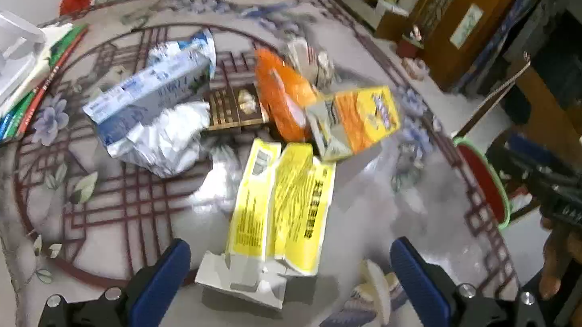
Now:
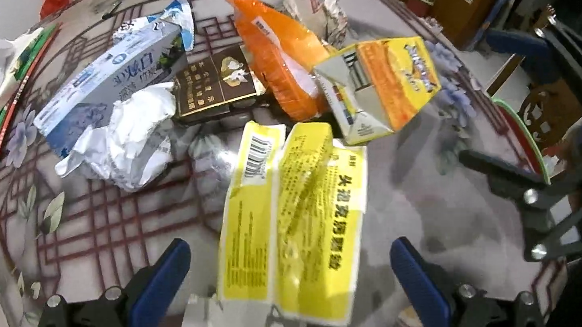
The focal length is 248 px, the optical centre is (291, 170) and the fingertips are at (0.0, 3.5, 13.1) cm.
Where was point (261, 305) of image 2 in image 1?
[257, 261]
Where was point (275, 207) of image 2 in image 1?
[271, 196]
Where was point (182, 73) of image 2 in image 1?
[208, 96]
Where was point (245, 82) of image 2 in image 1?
[256, 111]
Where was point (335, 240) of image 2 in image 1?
[309, 221]
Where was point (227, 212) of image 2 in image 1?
[239, 195]
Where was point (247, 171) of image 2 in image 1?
[253, 171]
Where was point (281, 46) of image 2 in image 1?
[285, 90]
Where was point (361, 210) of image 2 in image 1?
[327, 203]
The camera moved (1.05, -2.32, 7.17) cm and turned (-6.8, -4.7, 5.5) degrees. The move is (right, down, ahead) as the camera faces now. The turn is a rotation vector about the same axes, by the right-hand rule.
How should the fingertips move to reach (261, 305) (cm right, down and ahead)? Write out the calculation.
Match in image 1: (257, 261)
Lens distortion: too large to triangulate
Depth by eye ≈ 11.8 cm
Right of the camera ≈ -1.6 cm
Down from the camera ≈ 7.3 cm
From the fingertips = (right, down, depth) - fingertips = (-1.6, 7.3, 11.8) - (0.0, 3.5, 13.1) = (-1.6, 3.8, -1.3) cm
Would closing now pinch that exact spot? no
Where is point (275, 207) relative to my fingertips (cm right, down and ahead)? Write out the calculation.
Match in image 1: (271, 196)
Lens distortion: small
Without the rotation = (271, 196) rotated by (6.8, 4.7, -5.5) degrees = (293, 167)
Disparity in y = 167 - 207 = -40 px
Pixels from centre = 167 - 170 = -3 px
Depth = (focal length × move down - pixels from centre × move ahead) / disparity = (248 × (-2.32) - (-3) × 7.17) / (-40) = (-575.36 - (-21.51)) / (-40) = -553.85 / (-40) = 13.8 cm
Right of the camera = (x - centre x) × depth / focal length = (275 - 291) × 13.8 / 248 = -0.9 cm
Down from the camera = (y - centre y) × depth / focal length = (207 - 170) × 13.8 / 248 = 2.1 cm
From the fingertips = (right, down, depth) - fingertips = (-0.9, 2.1, 13.8) - (0.0, 3.5, 13.1) = (-0.9, -1.4, 0.7) cm
Would closing now pinch that exact spot? maybe
